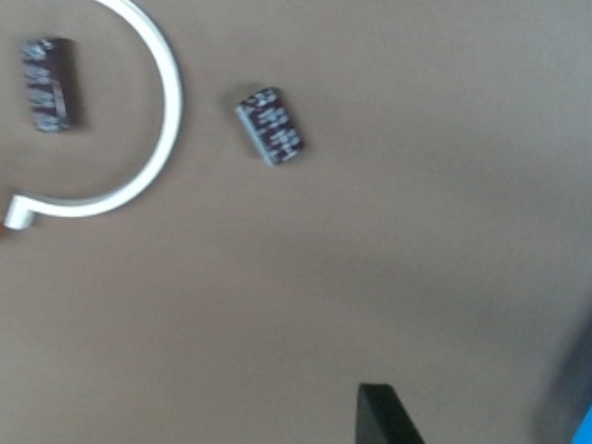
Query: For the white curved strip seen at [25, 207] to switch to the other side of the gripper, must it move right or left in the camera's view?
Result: Right
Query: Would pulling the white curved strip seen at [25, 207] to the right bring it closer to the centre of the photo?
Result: Yes
